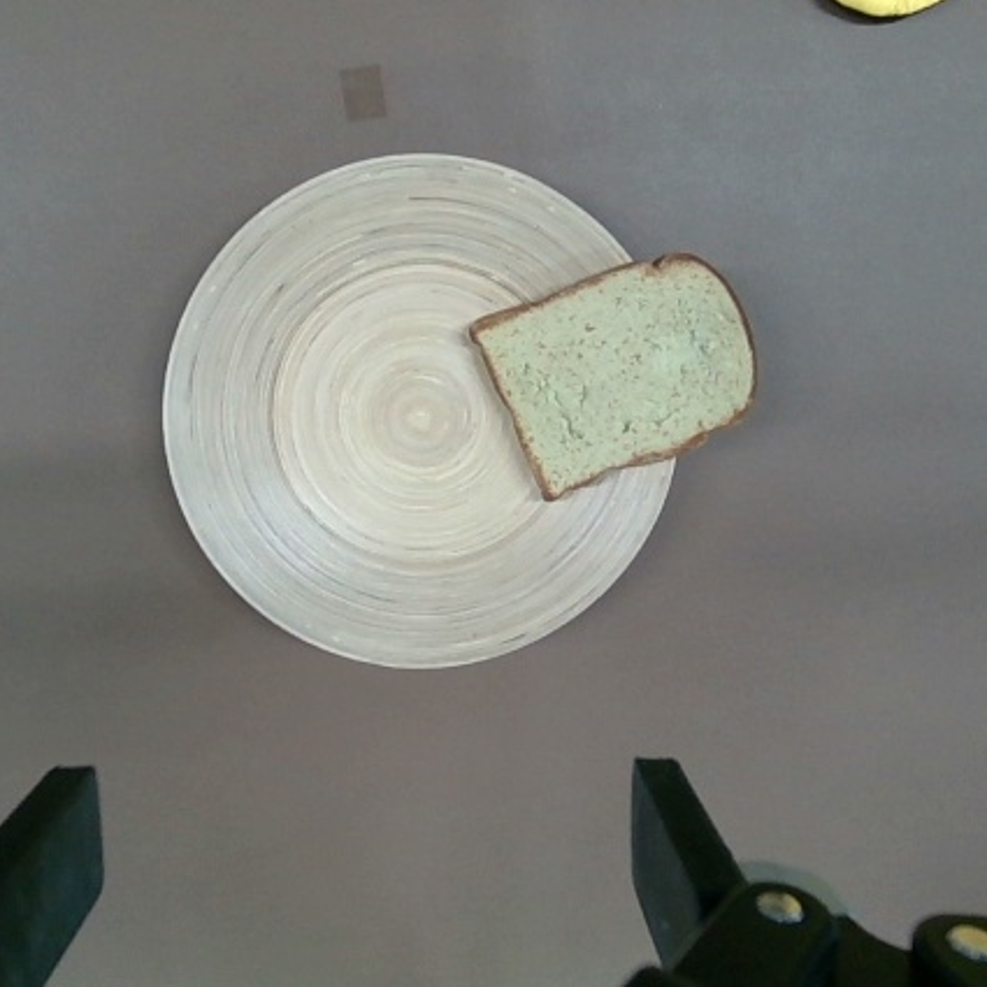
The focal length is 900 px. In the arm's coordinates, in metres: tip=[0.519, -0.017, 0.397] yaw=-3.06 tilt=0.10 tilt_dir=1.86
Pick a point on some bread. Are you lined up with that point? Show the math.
Bread: at (618, 370)
Where the gripper would land: (397, 422)
Offset right in the image ≈ 0.126 m
Offset up in the image ≈ 0.034 m
Image right, in the arm's axes = (cos(yaw), sin(yaw)) = (cos(-3.06), sin(-3.06)) = (-0.997, -0.082)
Image up, in the arm's axes = (-sin(yaw), cos(yaw)) = (0.082, -0.997)
Move = offset right × image right + offset up × image up = 0.126 × (-0.997, -0.082) + 0.034 × (0.082, -0.997) = (-0.123, -0.044) m
New position = tip + move = (0.519, -0.017) + (-0.123, -0.044) = (0.396, -0.061) m
Distance to move = √((-0.123)² + (-0.044)²) = 0.131 m
Lined up (within 0.02 m)? 0.131 ≥ 0.02, so no
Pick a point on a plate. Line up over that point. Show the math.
Plate: at (356, 488)
Where the gripper would land: (397, 422)
Offset right in the image ≈ -0.026 m
Offset up in the image ≈ -0.040 m
Image right, in the arm's axes = (cos(yaw), sin(yaw)) = (cos(-3.06), sin(-3.06)) = (-0.997, -0.082)
Image up, in the arm's axes = (-sin(yaw), cos(yaw)) = (0.082, -0.997)
Move = offset right × image right + offset up × image up = -0.026 × (-0.997, -0.082) + (-0.040) × (0.082, -0.997) = (0.023, 0.042) m
New position = tip + move = (0.519, -0.017) + (0.023, 0.042) = (0.542, 0.025) m
Distance to move = √(0.023² + 0.042²) = 0.048 m
Lined up to begin with (within 0.02 m)? 0.048 ≥ 0.02, so no
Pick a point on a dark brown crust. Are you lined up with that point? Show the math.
Dark brown crust: at (660, 265)
Where the gripper would land: (397, 422)
Offset right in the image ≈ 0.146 m
Offset up in the image ≈ 0.091 m
Image right, in the arm's axes = (cos(yaw), sin(yaw)) = (cos(-3.06), sin(-3.06)) = (-0.997, -0.082)
Image up, in the arm's axes = (-sin(yaw), cos(yaw)) = (0.082, -0.997)
Move = offset right × image right + offset up × image up = 0.146 × (-0.997, -0.082) + 0.091 × (0.082, -0.997) = (-0.138, -0.103) m
New position = tip + move = (0.519, -0.017) + (-0.138, -0.103) = (0.381, -0.120) m
Distance to move = √((-0.138)² + (-0.103)²) = 0.172 m
Lined up (within 0.02 m)? 0.172 ≥ 0.02, so no
